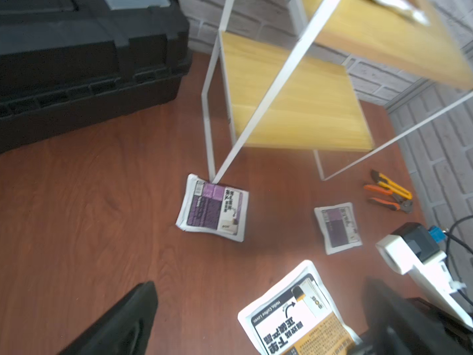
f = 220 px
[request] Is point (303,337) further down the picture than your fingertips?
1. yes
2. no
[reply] 1
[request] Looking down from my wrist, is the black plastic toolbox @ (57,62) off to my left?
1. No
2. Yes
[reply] 2
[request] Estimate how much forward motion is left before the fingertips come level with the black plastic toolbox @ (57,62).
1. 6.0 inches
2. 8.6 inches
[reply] 2
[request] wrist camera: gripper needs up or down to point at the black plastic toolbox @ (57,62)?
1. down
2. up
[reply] 2
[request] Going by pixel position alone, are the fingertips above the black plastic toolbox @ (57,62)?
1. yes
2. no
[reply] 2
